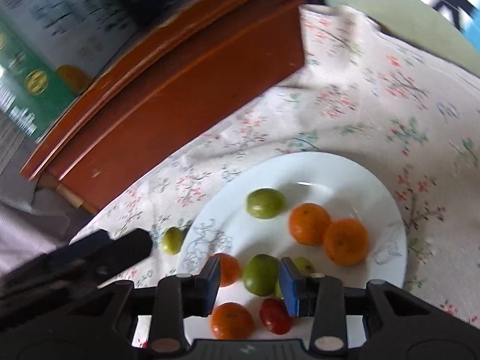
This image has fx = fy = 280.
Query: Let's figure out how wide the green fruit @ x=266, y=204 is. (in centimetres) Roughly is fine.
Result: 3 cm
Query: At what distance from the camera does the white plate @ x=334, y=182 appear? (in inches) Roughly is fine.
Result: 9 in
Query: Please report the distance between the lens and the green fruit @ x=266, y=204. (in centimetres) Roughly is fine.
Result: 24 cm
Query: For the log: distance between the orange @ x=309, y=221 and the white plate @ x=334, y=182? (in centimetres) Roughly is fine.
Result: 5 cm
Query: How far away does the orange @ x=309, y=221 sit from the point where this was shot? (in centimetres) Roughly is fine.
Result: 20 cm
